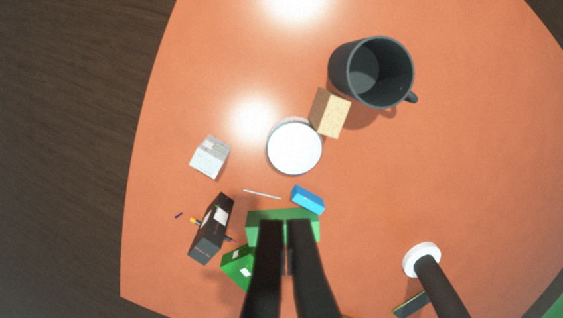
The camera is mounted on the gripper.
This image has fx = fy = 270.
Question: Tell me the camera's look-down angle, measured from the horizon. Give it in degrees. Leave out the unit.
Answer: 69

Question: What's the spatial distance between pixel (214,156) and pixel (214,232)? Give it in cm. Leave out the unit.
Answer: 10.4

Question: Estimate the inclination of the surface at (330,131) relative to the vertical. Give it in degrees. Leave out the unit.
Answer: 90

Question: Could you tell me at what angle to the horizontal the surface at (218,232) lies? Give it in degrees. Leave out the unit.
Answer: 90

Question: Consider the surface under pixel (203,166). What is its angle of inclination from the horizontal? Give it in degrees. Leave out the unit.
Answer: 0

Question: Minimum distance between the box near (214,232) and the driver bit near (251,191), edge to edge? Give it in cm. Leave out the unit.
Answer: 2.7

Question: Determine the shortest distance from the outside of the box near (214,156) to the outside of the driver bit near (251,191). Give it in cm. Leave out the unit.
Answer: 5.8

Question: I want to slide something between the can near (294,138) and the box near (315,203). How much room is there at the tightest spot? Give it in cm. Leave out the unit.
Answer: 2.9

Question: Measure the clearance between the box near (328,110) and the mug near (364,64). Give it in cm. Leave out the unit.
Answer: 0.6

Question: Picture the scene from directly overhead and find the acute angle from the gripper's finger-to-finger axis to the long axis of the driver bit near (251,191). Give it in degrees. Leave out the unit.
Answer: 15

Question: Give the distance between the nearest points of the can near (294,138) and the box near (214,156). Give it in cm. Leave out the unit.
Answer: 5.5

